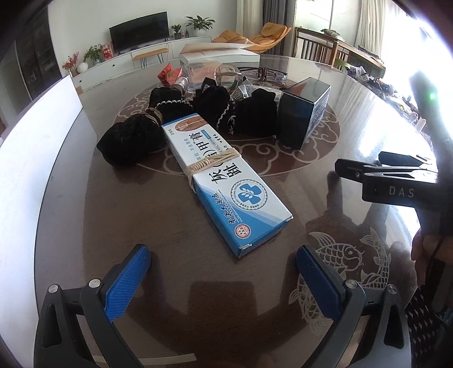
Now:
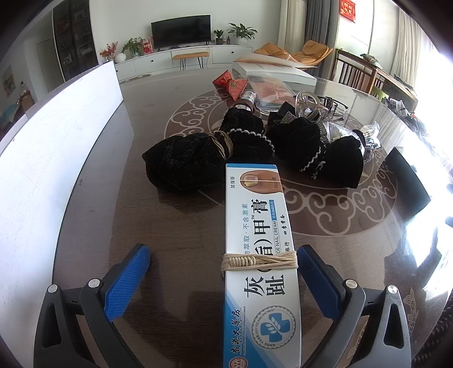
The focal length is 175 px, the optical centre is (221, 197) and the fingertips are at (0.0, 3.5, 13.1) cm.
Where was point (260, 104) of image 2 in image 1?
[190, 86]
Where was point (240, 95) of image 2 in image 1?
[174, 82]
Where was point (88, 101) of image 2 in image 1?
[52, 113]
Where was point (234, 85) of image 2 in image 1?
[171, 74]
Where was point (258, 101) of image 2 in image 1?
[190, 84]
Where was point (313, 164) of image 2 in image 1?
[223, 120]
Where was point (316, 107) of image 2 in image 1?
[232, 74]
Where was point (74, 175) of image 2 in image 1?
[46, 174]
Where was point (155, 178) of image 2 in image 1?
[110, 158]
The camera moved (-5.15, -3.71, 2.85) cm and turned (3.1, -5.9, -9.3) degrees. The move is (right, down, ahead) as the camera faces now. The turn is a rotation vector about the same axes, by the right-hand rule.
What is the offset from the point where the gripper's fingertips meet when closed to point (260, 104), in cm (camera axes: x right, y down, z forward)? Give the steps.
In image 1: (190, 86)
Lens distortion: too large to triangulate
Estimated depth ≈ 22.4 cm
Right of the camera ≈ 5.5 cm
Down from the camera ≈ -13.5 cm
Offset = (right, down, depth) − fingertips = (5.5, -13.5, 22.4) − (0.0, 3.5, 13.1) = (5.5, -17.0, 9.3) cm
Would the fingertips close on that exact spot? no
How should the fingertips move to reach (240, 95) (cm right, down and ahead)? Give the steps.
In image 1: (174, 82)
Lens distortion: too large to triangulate
Estimated depth ≈ 24.6 cm
Right of the camera ≈ 3.0 cm
Down from the camera ≈ -16.5 cm
Offset = (right, down, depth) − fingertips = (3.0, -16.5, 24.6) − (0.0, 3.5, 13.1) = (3.0, -20.0, 11.5) cm
Would the fingertips close on that exact spot? no
